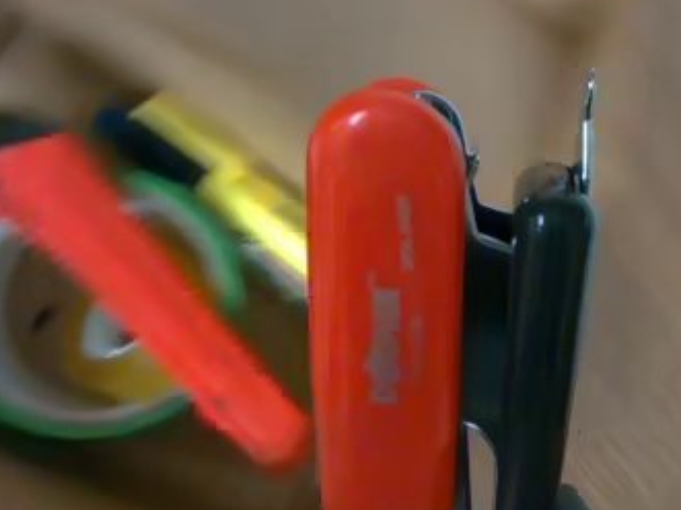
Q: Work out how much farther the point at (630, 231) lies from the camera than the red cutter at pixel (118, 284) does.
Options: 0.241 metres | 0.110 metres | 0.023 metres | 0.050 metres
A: 0.110 metres
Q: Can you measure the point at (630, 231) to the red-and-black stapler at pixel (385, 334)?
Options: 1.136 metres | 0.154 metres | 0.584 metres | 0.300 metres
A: 0.300 metres
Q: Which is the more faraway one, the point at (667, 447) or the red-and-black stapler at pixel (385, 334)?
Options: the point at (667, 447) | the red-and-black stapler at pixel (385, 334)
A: the point at (667, 447)
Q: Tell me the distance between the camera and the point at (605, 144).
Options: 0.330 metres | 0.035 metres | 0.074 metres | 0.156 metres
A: 0.330 metres
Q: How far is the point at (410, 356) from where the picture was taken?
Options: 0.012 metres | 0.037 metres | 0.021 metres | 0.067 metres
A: 0.067 metres
